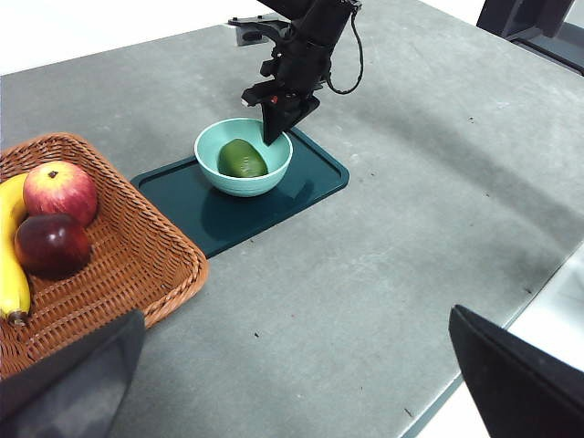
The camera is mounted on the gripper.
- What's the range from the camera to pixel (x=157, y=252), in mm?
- 430mm
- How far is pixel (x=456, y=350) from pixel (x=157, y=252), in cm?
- 36.6cm
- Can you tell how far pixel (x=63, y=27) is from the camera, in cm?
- 70.7cm
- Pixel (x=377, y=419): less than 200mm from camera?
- no
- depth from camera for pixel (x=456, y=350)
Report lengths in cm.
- 11.8cm
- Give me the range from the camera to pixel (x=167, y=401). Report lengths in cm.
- 36.7cm
